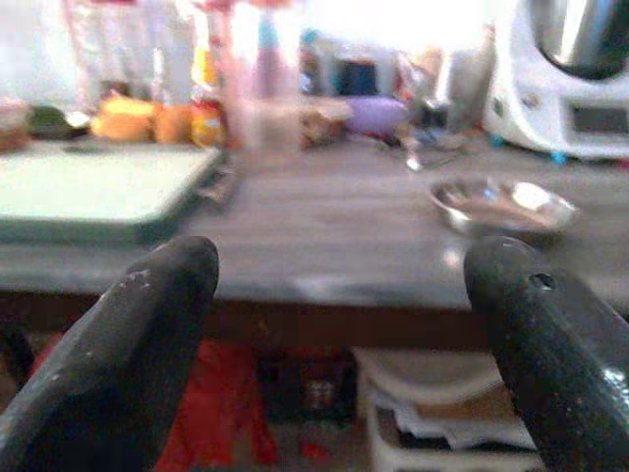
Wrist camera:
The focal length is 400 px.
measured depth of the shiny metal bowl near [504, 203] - 40.5 centimeters
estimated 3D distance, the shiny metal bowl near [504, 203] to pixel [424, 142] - 30.3 centimeters
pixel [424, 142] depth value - 68.0 centimeters
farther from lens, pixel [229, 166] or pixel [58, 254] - pixel [229, 166]
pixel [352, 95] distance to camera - 82.5 centimeters
